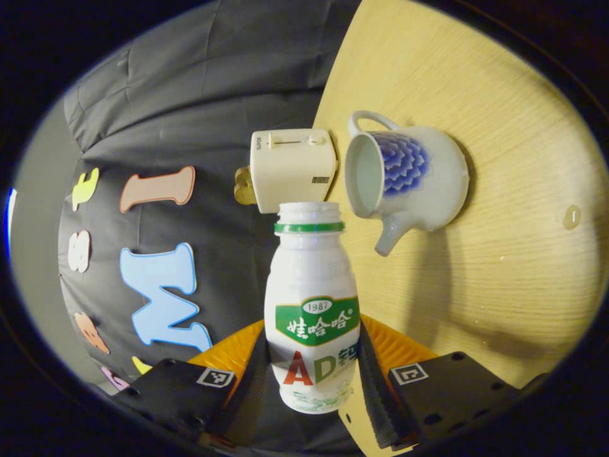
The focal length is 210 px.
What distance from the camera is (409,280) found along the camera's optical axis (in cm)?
18.3

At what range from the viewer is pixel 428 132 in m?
0.100

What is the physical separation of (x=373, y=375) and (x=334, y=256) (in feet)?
0.232

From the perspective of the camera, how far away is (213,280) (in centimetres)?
51.0

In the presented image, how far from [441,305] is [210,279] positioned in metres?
0.542

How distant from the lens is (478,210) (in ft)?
0.324

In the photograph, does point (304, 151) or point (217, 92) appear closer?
point (304, 151)

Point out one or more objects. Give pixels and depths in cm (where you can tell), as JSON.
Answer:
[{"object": "water bottle", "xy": [311, 311]}, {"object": "white toaster", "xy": [292, 167], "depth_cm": 35.7}, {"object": "teapot", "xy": [406, 178], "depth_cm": 9.6}, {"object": "tabletop", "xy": [512, 266]}]

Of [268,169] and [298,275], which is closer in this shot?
[298,275]

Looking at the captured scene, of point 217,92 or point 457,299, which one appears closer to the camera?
point 457,299

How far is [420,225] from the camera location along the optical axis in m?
0.116

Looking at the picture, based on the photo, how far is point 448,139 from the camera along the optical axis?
9.3 cm

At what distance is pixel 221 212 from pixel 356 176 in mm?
493

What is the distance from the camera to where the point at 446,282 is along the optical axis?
0.131 meters

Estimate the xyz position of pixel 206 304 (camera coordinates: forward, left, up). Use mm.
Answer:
(490, 279, -242)

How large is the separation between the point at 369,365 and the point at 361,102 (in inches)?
13.26

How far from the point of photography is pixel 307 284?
93 millimetres

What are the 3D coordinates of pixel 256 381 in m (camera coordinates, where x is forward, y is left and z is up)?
(0.068, 0.023, -0.082)
